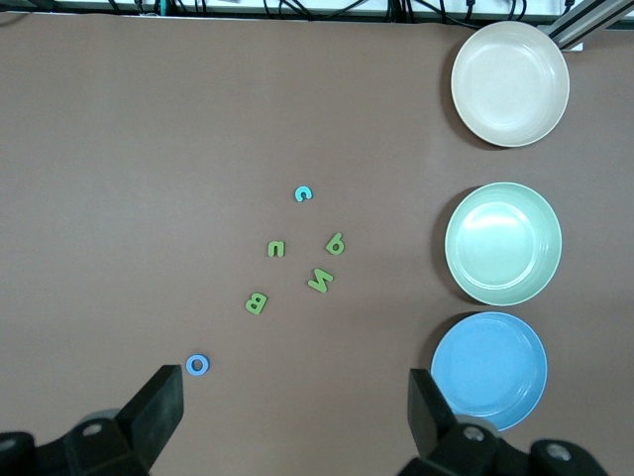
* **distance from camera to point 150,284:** 584 mm
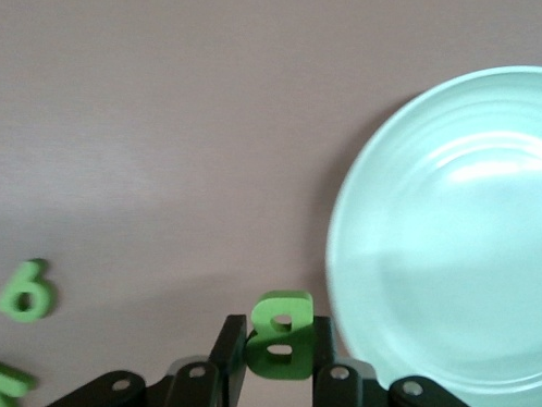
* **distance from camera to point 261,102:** 238 mm
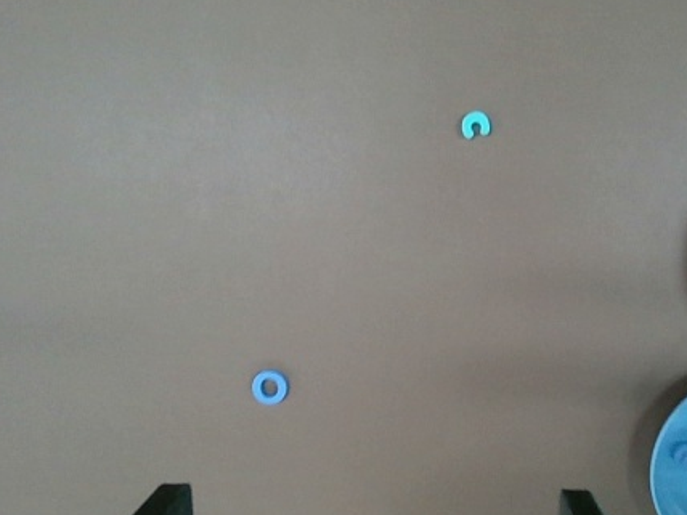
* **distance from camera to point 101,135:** 602 mm
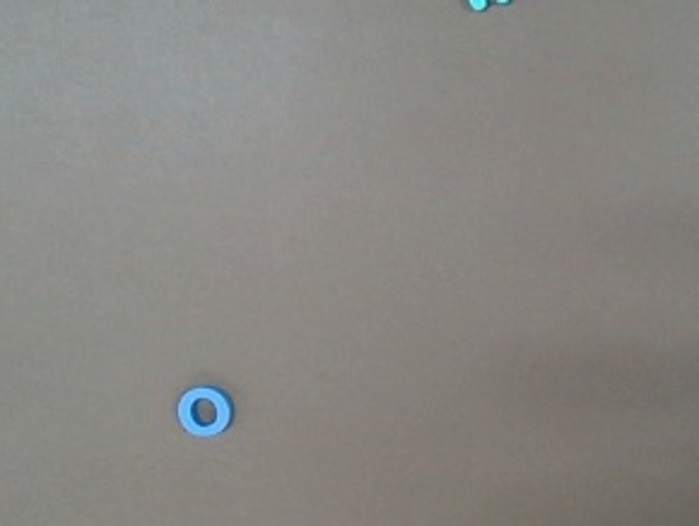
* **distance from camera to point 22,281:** 602 mm
